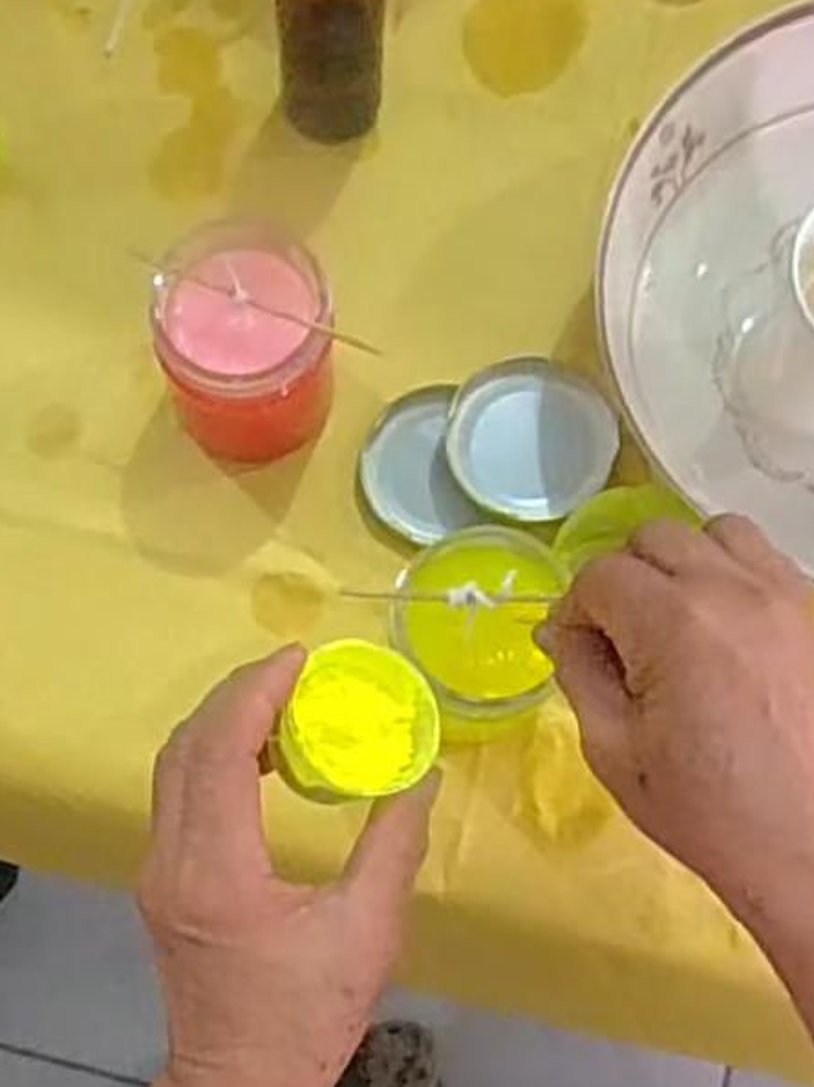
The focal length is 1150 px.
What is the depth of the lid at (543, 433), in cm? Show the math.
Edges: (445, 443), (620, 443)
Actual span ≈ 7.2 cm
Span in the image = 620 - 445 = 175 px
Depth = focal length · actual span / span in the image = 1150 · 7.2 / 175 = 47.3 cm
